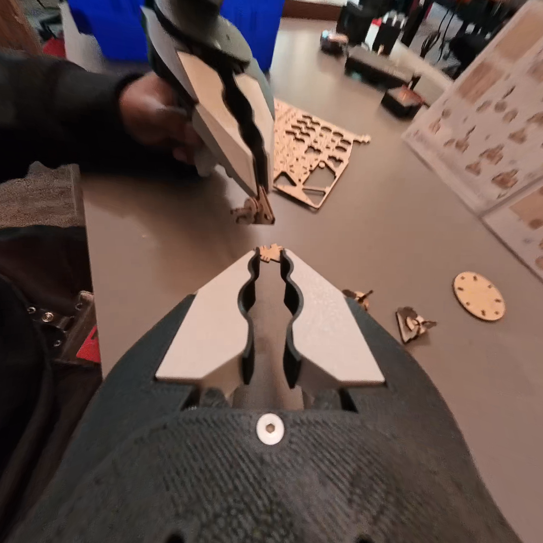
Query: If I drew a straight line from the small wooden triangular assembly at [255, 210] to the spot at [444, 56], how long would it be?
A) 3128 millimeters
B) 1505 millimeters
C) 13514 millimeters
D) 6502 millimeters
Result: A
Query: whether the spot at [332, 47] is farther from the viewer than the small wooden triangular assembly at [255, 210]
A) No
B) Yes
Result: B
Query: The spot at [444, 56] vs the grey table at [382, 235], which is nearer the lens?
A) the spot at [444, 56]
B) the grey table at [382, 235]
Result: B
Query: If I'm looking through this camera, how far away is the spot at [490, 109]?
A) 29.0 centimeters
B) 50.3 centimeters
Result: A
